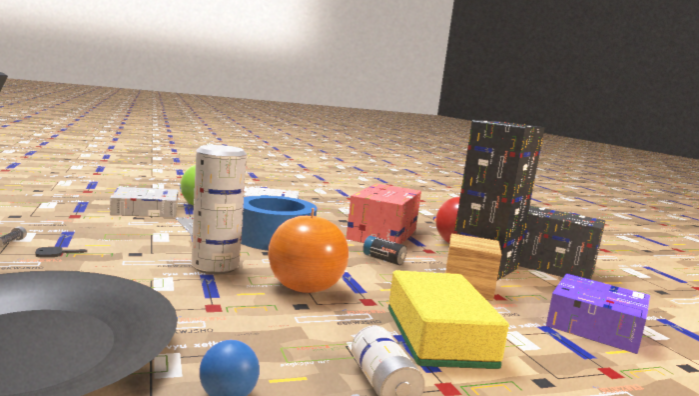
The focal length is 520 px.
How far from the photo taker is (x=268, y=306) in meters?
0.497

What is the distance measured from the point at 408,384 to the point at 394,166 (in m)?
1.187

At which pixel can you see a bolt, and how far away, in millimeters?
(12, 236), 573 millimeters

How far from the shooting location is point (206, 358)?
0.335 metres

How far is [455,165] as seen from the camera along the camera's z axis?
66.33 inches

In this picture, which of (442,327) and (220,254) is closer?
(442,327)

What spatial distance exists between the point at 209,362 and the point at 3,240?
37.3 centimetres

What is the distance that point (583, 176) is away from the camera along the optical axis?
1750mm

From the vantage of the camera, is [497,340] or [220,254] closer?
[497,340]

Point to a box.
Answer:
(599,312)

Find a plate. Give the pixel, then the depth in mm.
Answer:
(23, 341), 377 mm

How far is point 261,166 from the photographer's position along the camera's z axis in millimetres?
1274

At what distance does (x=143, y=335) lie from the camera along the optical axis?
0.390 metres

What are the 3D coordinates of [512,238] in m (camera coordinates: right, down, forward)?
(0.200, 0.050, 0.656)

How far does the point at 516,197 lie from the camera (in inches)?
24.98

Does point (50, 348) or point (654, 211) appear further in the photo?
point (654, 211)

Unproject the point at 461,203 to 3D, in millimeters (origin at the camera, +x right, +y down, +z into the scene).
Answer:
(139, 7, 661)

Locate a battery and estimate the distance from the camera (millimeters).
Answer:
(387, 368), 355 millimeters

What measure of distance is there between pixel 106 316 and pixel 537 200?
1020 mm

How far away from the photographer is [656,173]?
81.93 inches

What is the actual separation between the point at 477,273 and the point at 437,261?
120 mm
